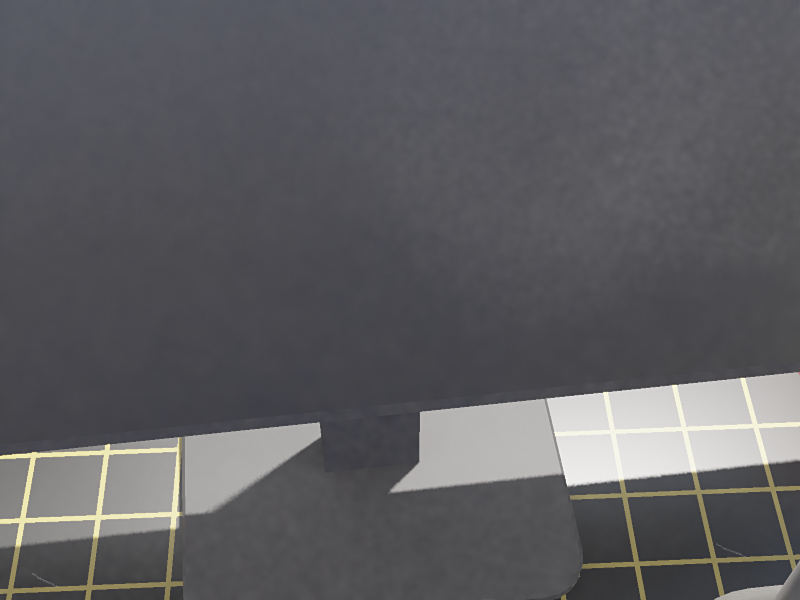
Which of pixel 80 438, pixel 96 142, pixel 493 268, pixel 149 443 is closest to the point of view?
pixel 96 142

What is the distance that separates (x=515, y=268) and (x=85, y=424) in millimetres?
233

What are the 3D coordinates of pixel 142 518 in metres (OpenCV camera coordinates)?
(-0.148, 0.125, 0.681)

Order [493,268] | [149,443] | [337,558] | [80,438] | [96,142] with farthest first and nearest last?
[149,443] → [337,558] → [80,438] → [493,268] → [96,142]

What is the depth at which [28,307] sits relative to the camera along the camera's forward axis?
1.733 feet

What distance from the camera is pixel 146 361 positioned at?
0.57m

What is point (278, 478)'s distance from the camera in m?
0.69

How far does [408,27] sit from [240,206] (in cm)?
11.1

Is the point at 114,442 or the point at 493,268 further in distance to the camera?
the point at 114,442

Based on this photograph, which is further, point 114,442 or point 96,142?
point 114,442

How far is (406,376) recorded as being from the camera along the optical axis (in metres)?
0.60

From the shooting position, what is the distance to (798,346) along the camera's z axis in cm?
62.6

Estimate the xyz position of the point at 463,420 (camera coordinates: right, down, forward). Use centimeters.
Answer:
(3.8, 7.2, 70.9)

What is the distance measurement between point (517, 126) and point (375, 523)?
0.28m

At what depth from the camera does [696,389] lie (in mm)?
734

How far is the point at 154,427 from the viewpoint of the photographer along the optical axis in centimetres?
61.3

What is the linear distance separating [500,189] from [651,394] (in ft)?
0.90

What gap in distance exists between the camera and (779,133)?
499mm

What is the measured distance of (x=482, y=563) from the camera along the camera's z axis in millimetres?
651

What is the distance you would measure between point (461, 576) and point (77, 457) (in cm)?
24.0

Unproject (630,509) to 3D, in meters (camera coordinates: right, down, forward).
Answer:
(0.132, 0.120, 0.683)

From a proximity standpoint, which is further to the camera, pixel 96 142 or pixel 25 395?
pixel 25 395

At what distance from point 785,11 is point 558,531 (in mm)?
325
